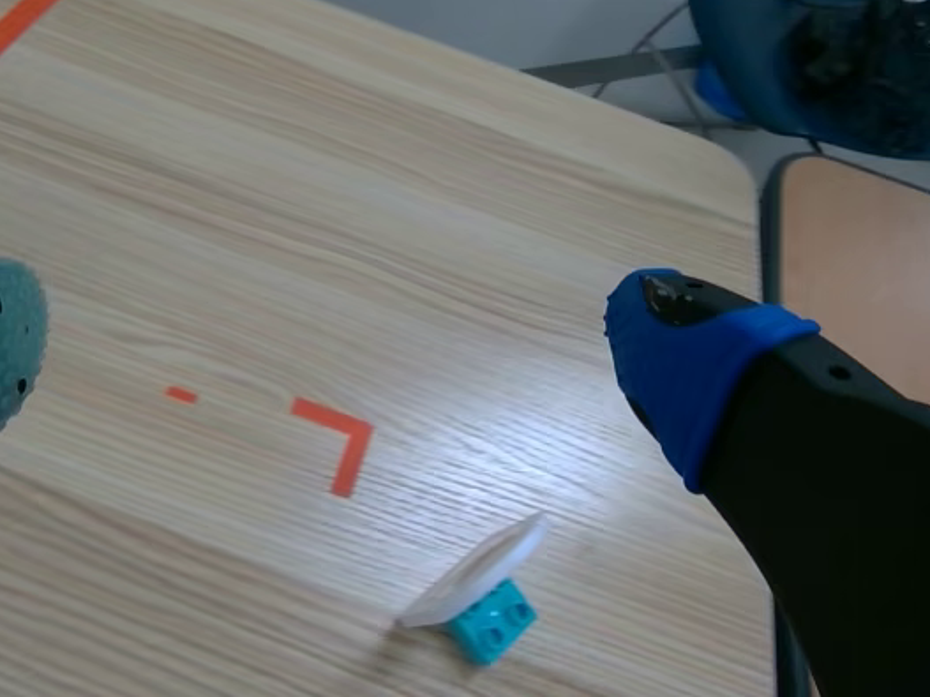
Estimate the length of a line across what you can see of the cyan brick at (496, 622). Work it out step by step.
True size ≈ 3.6 cm
Edge pixels: (459, 649), (527, 601)
Size in pixels = √((527 - 459)² + (649 - 601)²) = 83 px
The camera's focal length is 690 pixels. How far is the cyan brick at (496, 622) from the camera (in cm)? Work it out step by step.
Depth = focal length × true size / size in pixels = 690 × 3.6 / 83 = 29.9 cm
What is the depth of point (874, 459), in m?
0.067
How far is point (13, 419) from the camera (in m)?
0.323
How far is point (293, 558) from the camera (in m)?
0.317
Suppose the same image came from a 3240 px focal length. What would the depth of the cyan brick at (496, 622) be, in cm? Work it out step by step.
Depth = focal length × true size / size in pixels = 3240 × 3.6 / 83 = 140.5 cm
